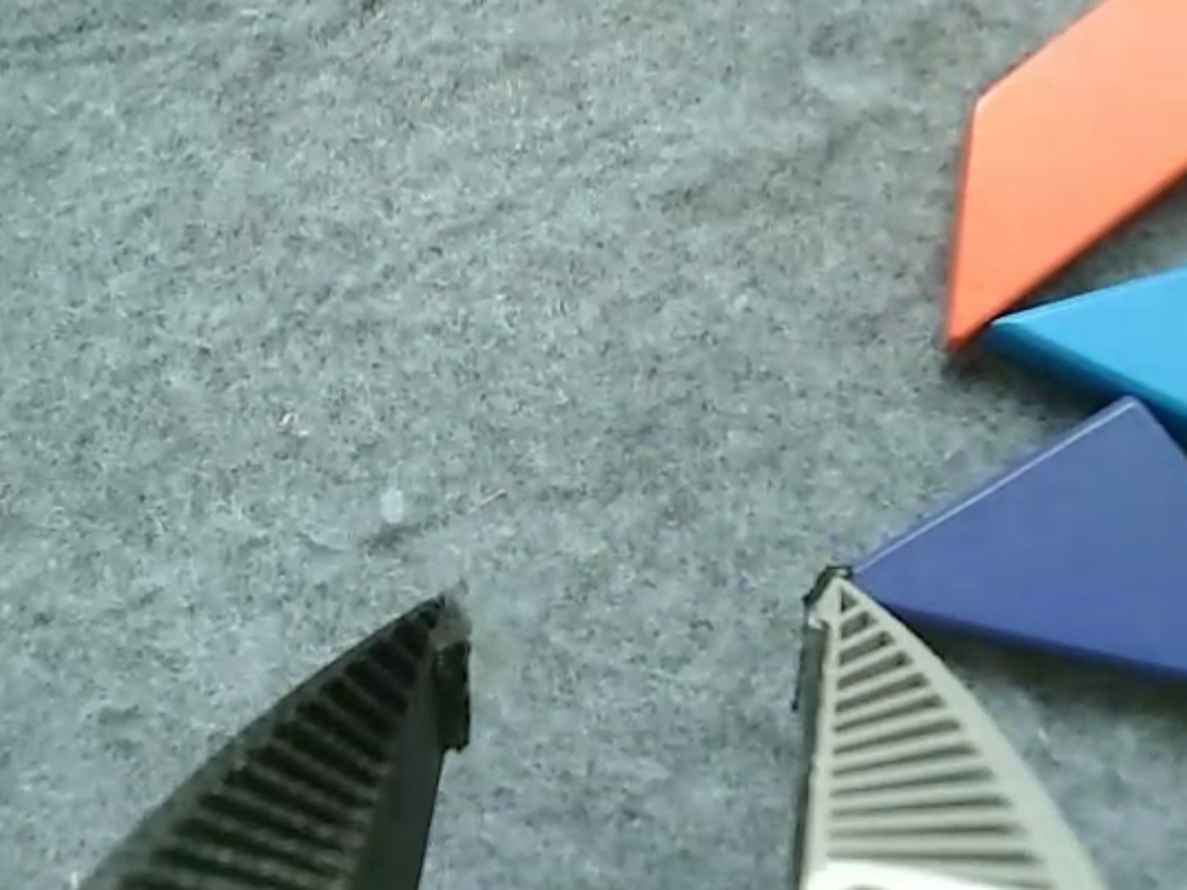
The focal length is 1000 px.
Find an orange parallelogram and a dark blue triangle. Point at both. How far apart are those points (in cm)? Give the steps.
Orange parallelogram: pixel (1108, 116), depth ≈ 13.6 cm
Dark blue triangle: pixel (1092, 552), depth ≈ 12.6 cm
Difference across the image ≈ 5.9 cm
Depth difference = 13.6 - 12.6 = 1.0 cm
Distance = √(difference across the image² + depth difference²) = √(5.9² + 1.0²) = 6.0 cm
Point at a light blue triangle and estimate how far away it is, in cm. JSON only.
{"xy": [1148, 337], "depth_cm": 12.9}
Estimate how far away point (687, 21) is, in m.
0.162
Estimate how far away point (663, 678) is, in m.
0.147
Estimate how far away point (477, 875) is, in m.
0.149
